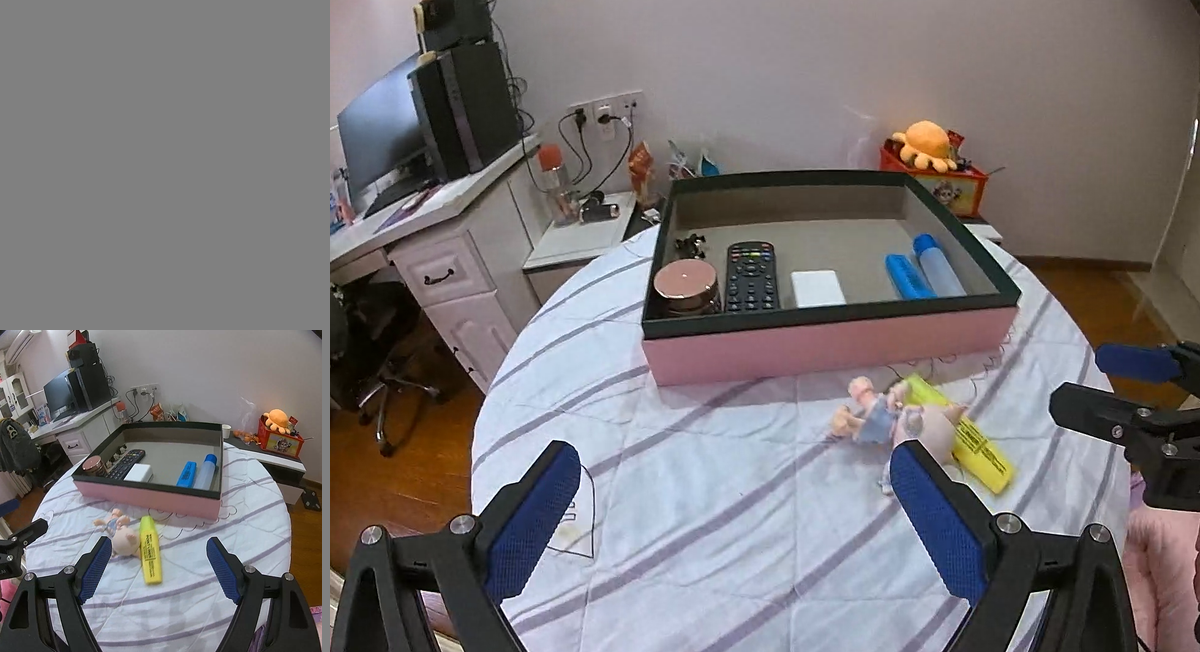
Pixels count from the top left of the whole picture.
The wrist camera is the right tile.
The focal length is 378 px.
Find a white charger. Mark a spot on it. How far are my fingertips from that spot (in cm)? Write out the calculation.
Where the fingertips would meet: at (731, 433), depth ≈ 13.1 cm
White charger: at (818, 289), depth ≈ 28.8 cm
Forward = object depth − fingertip depth = 28.8 − 13.1 = 15.7 cm
Right of the fingertips ≈ 6.7 cm
Down from the fingertips ≈ -7.0 cm
Total distance = √(forward² + right² + down²) = √(15.7² + 6.7² + (-7.0)²) = 18.4 cm
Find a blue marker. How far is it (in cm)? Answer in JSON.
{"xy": [907, 278], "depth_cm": 30.3}
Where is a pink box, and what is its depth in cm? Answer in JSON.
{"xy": [827, 349], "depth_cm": 24.7}
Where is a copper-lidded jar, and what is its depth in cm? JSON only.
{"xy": [684, 282], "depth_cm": 25.6}
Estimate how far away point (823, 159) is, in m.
1.135
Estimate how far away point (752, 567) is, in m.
0.170
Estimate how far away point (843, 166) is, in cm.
108.7
